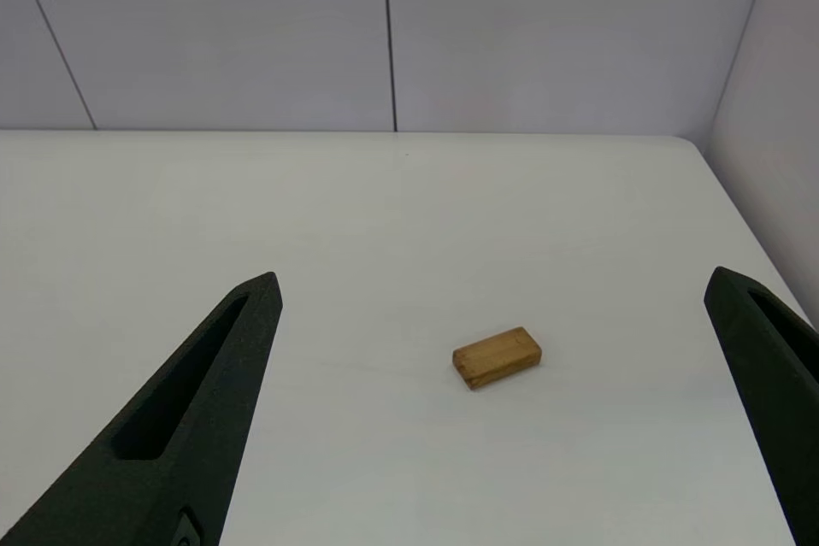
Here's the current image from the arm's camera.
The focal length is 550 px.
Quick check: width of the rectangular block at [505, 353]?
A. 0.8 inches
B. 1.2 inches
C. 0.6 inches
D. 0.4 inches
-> B
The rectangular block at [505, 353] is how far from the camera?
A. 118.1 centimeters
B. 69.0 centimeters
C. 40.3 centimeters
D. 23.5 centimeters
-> C
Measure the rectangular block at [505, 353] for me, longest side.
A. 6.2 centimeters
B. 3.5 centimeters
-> A
